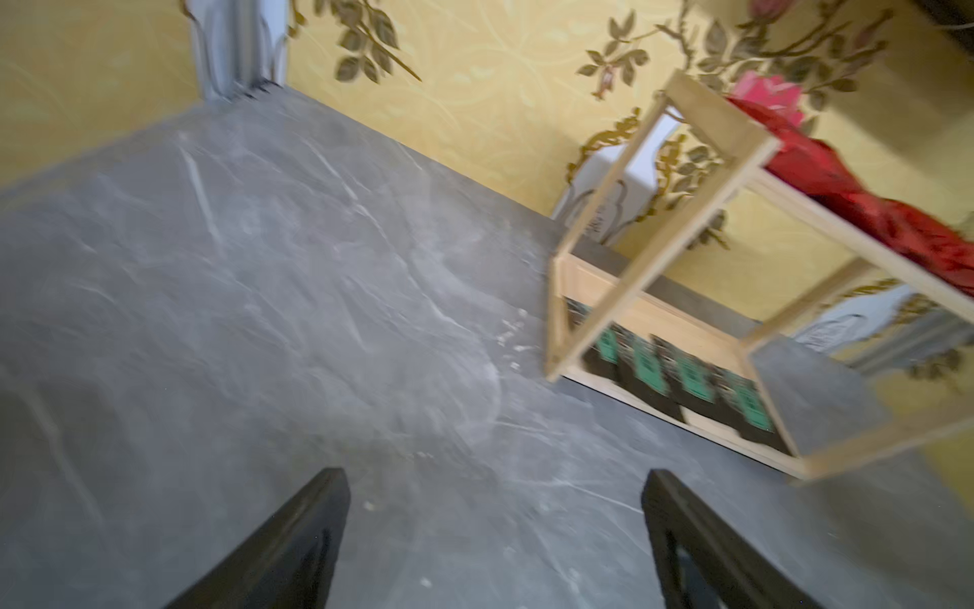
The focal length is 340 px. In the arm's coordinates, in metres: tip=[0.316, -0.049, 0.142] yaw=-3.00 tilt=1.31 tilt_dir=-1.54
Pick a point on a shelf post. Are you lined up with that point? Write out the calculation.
Shelf post: pixel (641, 268)
Going straight down, the gripper lands at: (387, 581)
Gap right in the image: about 0.118 m
Gap up in the image: about 0.152 m
Image right, in the arm's axes = (cos(yaw), sin(yaw)) = (cos(-3.00), sin(-3.00)) = (-0.990, -0.141)
Image up, in the arm's axes = (-sin(yaw), cos(yaw)) = (0.141, -0.990)
Move = gap right * image right + gap up * image up = 0.118 * (-0.990, -0.141) + 0.152 * (0.141, -0.990) = (-0.095, -0.167) m
Target = tip + move = (0.316, -0.049) + (-0.095, -0.167) = (0.221, -0.216) m
Distance to move = sqrt((-0.095)^2 + (-0.167)^2) = 0.192 m
Lined up (within 0.02 m)? 0.192 >= 0.02, so no
